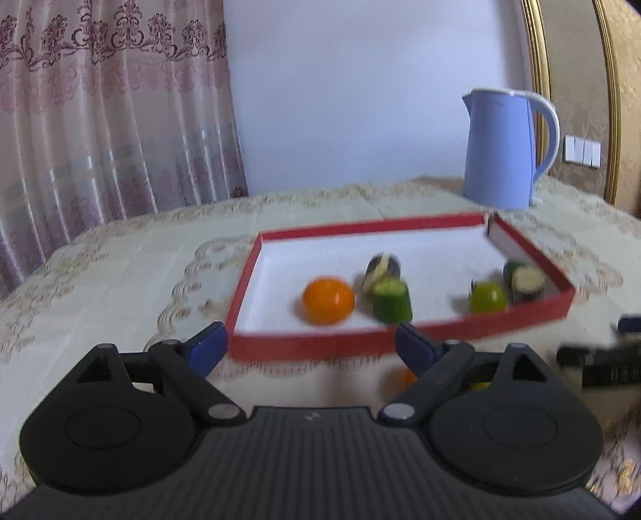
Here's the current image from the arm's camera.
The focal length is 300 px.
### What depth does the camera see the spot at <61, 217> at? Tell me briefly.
I'd estimate 644 millimeters.

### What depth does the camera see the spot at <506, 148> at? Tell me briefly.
I'd estimate 444 millimeters.

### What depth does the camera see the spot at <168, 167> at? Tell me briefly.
I'd estimate 948 millimeters.

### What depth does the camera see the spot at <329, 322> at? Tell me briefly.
I'd estimate 243 millimeters.

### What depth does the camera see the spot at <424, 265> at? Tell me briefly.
I'd estimate 326 millimeters.

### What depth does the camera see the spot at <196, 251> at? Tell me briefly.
I'd estimate 426 millimeters.

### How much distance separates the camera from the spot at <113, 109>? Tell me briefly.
734 millimeters from the camera.

